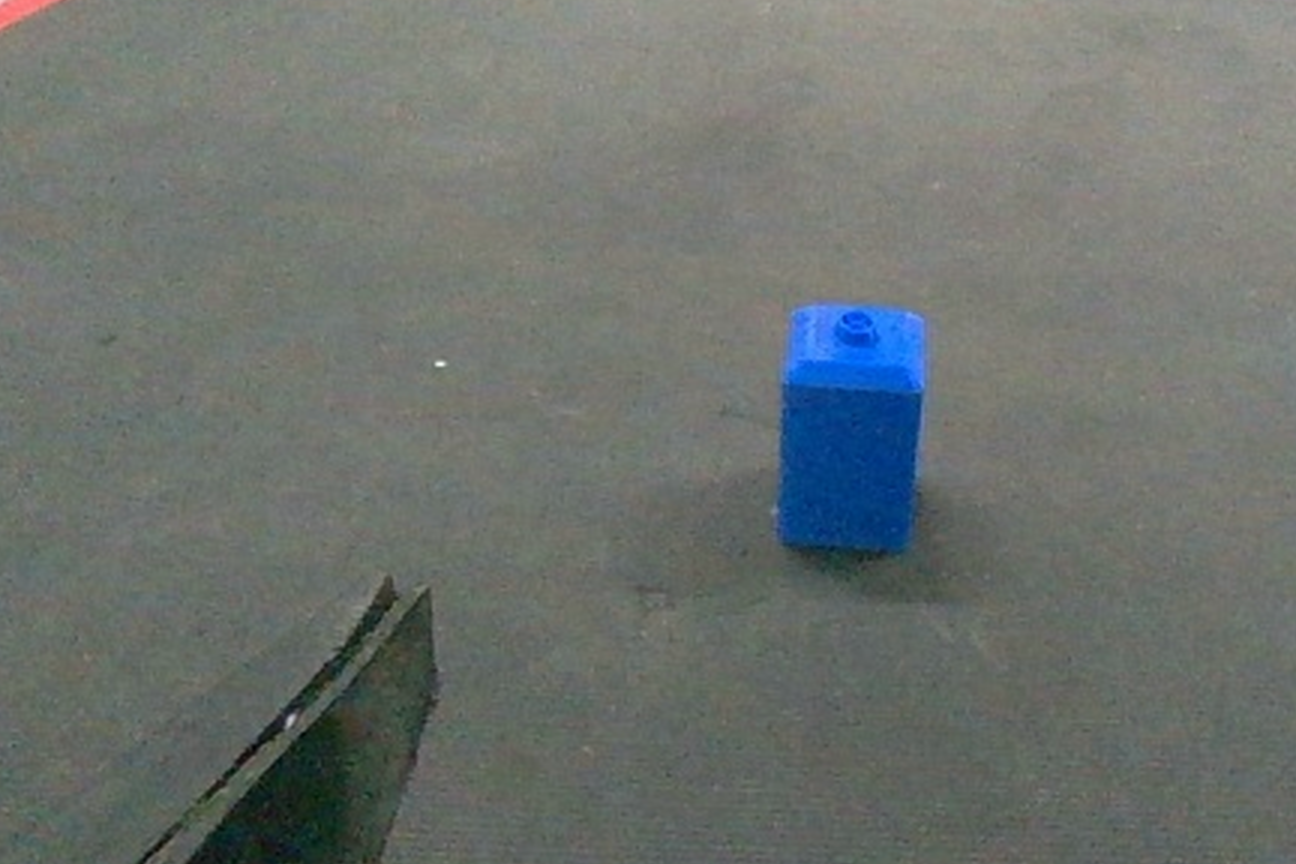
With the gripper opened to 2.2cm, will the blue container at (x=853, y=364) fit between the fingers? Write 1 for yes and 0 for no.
0
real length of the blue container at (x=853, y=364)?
8.1cm
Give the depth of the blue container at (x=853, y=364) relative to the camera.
37.9cm
